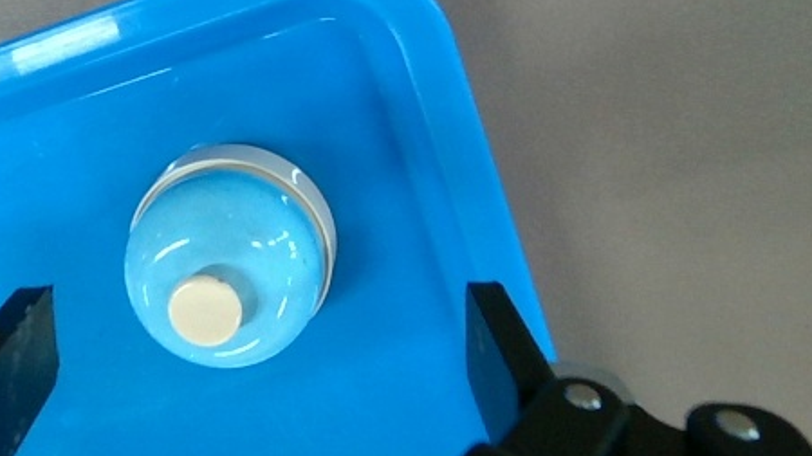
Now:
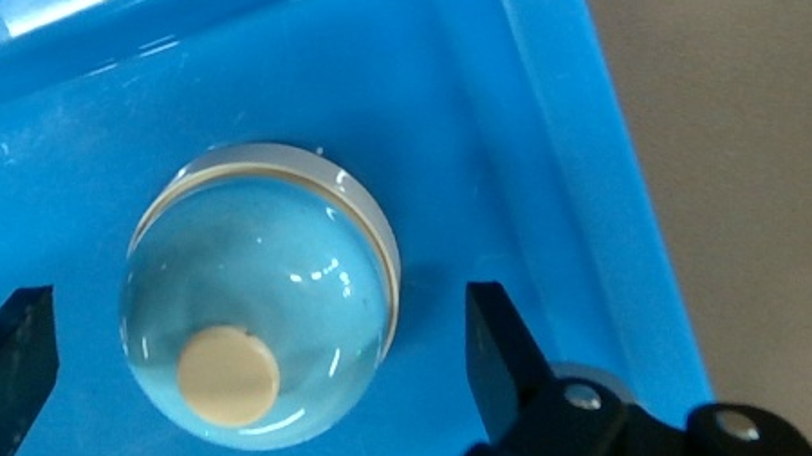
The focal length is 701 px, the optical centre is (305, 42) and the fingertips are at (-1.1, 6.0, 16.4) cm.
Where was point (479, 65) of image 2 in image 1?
[392, 90]
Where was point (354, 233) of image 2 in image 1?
[300, 212]
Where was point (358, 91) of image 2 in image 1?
[305, 105]
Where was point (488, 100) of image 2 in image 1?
[398, 114]
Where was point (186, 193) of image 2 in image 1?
[177, 181]
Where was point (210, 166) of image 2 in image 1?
[194, 161]
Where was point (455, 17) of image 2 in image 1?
[376, 55]
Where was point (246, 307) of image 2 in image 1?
[220, 264]
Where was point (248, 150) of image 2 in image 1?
[223, 149]
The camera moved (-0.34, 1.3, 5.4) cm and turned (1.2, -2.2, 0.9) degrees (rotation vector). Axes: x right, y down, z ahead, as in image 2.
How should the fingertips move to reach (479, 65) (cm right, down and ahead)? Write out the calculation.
Same point in image 1: (392, 90)
Lens distortion: small
With the camera's turn undone = (392, 90) rotated by (-1.2, 2.2, -0.9) degrees = (421, 103)
Shift in x = 421 - 479 = -58 px
Pixels from centre = 421 - 305 = 116 px
Depth = (focal length * move right - pixels from centre * move ahead) / shift = (701 * (-0.34) - 116 * 5.4) / (-58) = (-238.34 - 626.4) / (-58) = -864.74 / (-58) = 14.9 cm
Right of the camera = (x - centre x) * depth / focal length = (479 - 305) * 14.9 / 701 = 3.7 cm
Down from the camera = (y - centre y) * depth / focal length = (65 - 42) * 14.9 / 701 = 0.5 cm
From the fingertips = (right, down, depth) - fingertips = (3.7, 0.5, 14.9) - (-1.1, 6.0, 16.4) = (4.8, -5.5, -1.5) cm
If I closed now, would that point be between the fingertips? no
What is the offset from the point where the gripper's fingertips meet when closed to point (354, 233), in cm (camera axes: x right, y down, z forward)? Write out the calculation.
Same point in image 1: (300, 212)
Lens distortion: small
With the camera's turn undone = (300, 212) rotated by (-1.2, 2.2, -0.9) degrees = (330, 228)
Shift in x = 330 - 354 = -24 px
Pixels from centre = 330 - 305 = 25 px
Depth = (focal length * move right - pixels from centre * move ahead) / shift = (701 * (-0.34) - 25 * 5.4) / (-24) = (-238.34 - 135) / (-24) = -373.34 / (-24) = 15.6 cm
Right of the camera = (x - centre x) * depth / focal length = (354 - 305) * 15.6 / 701 = 1.1 cm
Down from the camera = (y - centre y) * depth / focal length = (233 - 42) * 15.6 / 701 = 4.3 cm
From the fingertips = (right, down, depth) - fingertips = (1.1, 4.3, 15.6) - (-1.1, 6.0, 16.4) = (2.2, -1.7, -0.8) cm
If I closed now, would that point be between the fingertips? maybe
